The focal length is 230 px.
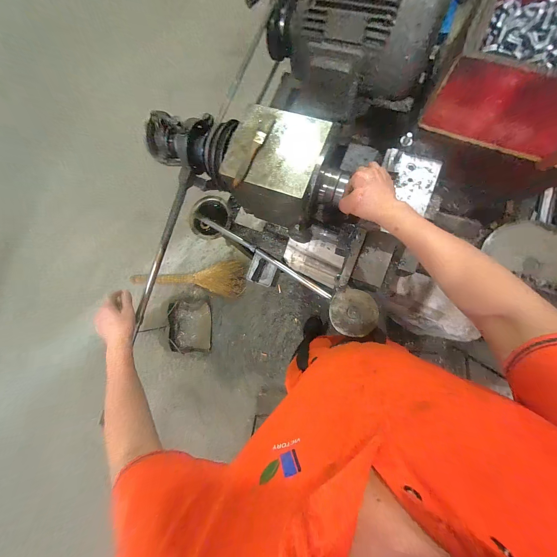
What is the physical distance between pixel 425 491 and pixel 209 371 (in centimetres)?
145.1

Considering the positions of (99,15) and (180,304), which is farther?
(180,304)

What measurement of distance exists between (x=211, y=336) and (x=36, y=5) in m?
1.67

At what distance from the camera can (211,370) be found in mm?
1437

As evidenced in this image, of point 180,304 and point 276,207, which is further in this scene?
point 180,304

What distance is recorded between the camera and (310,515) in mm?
148

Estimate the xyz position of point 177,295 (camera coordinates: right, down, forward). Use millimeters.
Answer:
(-649, 108, 1506)

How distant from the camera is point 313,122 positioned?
16.94 inches

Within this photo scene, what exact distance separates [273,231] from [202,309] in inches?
37.40

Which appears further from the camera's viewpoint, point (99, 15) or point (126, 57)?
point (126, 57)

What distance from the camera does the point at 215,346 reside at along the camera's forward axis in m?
1.45

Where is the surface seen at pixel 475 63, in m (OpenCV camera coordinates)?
(0.316, -0.345, 0.376)

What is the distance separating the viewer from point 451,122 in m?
0.48

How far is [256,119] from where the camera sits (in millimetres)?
447

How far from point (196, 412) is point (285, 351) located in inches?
25.40

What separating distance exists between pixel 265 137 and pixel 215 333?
124.7 centimetres

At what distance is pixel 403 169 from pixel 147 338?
1.56m

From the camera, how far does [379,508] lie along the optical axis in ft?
0.53

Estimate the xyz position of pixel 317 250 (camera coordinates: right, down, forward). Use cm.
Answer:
(11.3, -8.0, 67.8)

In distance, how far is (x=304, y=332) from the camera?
1.38 m

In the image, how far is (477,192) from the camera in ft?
2.09

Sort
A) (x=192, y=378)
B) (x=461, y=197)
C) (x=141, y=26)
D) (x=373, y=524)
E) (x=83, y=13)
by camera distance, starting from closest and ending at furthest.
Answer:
(x=373, y=524), (x=461, y=197), (x=83, y=13), (x=141, y=26), (x=192, y=378)

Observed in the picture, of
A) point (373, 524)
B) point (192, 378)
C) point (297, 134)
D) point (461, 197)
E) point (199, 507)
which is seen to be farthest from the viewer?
point (192, 378)
